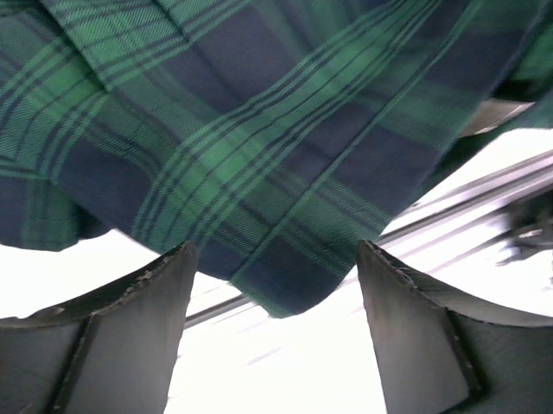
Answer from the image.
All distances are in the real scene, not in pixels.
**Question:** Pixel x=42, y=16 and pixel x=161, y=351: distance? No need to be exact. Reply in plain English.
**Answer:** The distance is about 19 cm.

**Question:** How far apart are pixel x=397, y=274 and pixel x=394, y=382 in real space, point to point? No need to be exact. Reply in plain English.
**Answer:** Best guess: 3 cm.

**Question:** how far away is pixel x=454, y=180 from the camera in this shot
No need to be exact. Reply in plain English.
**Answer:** Looks like 33 cm.

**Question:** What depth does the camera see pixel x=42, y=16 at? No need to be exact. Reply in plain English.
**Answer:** Estimated at 18 cm.

